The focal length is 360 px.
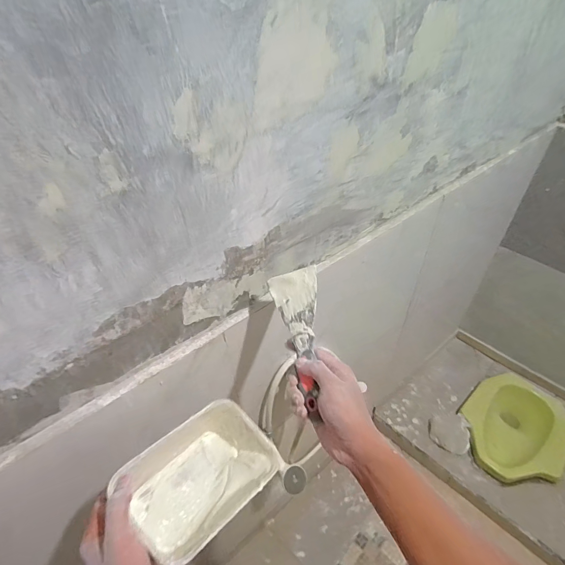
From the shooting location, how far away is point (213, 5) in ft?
1.038

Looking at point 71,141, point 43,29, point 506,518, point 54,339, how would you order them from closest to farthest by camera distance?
point 43,29, point 71,141, point 54,339, point 506,518

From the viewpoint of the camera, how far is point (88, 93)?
0.289 m

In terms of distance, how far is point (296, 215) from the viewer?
53.8 centimetres

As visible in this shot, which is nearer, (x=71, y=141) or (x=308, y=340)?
(x=71, y=141)

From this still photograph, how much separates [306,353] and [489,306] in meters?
1.368

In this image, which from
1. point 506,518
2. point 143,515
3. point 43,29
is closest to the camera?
point 43,29

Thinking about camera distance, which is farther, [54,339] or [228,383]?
[228,383]

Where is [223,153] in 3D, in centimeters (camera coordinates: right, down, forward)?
(-6.6, -14.4, 39.9)

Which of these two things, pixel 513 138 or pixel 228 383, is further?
pixel 513 138

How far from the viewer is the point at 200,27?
1.044 ft

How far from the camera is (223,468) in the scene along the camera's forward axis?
0.484 meters

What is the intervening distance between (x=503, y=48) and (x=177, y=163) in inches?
27.36

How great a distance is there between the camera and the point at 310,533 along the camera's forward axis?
4.158 feet

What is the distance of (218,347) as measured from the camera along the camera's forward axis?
0.563 metres

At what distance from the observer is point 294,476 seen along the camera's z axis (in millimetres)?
890

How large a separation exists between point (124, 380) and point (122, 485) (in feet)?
0.456

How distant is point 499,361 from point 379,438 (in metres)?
1.535

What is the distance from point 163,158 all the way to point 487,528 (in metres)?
1.597

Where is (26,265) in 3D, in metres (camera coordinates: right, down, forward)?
(-0.235, -0.015, 0.326)

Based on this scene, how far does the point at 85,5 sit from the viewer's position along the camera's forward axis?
26.0 cm

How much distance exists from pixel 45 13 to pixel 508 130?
3.331 feet

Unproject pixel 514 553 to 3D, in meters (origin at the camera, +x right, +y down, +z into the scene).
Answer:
(0.809, 0.942, 1.239)
